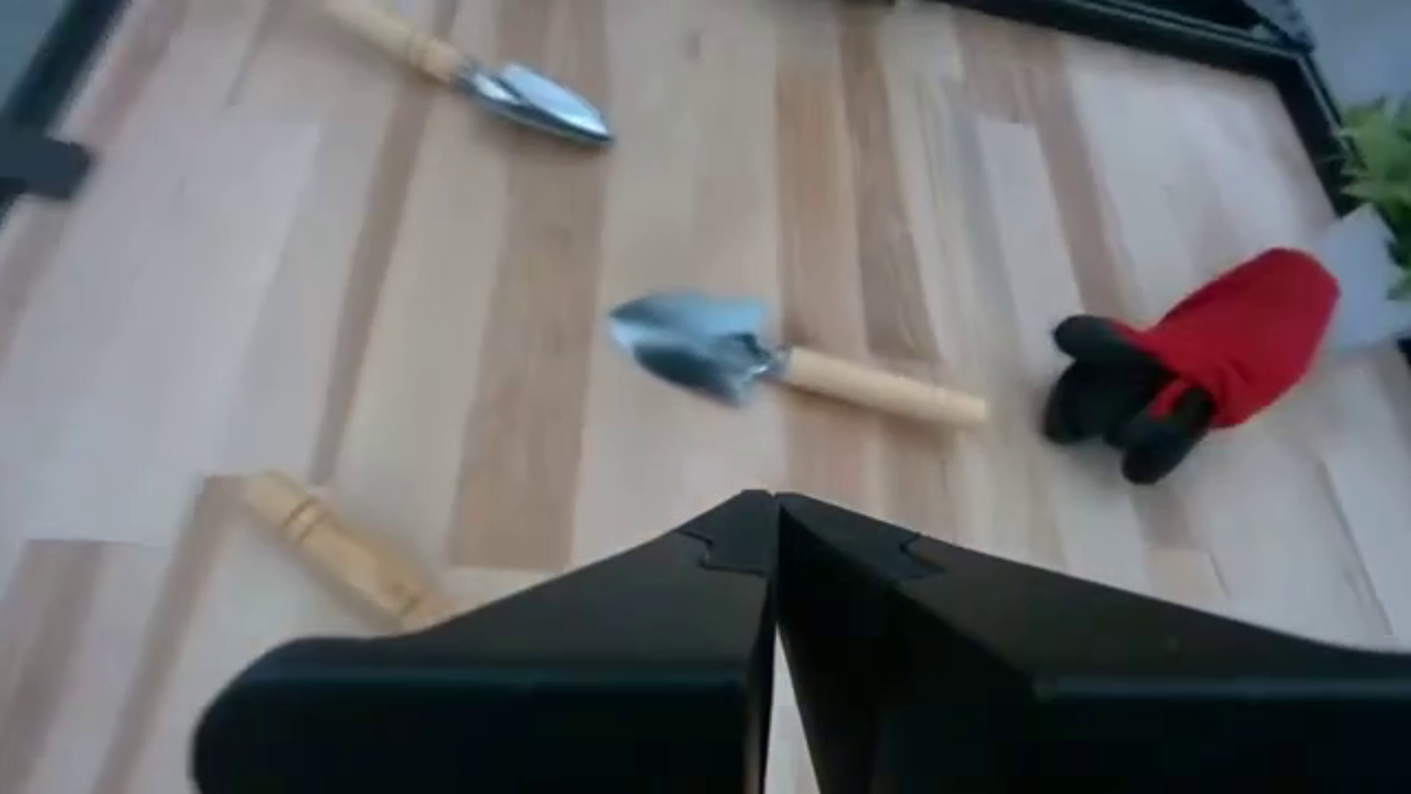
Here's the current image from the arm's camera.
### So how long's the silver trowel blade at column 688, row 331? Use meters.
around 0.073m

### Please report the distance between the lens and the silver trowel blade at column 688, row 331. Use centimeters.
It's roughly 32.3cm from the lens.

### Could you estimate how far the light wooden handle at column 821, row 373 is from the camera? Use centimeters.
Roughly 31.9cm from the viewpoint.

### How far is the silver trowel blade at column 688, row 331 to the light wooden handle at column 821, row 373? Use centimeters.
Roughly 6.2cm in a straight line.

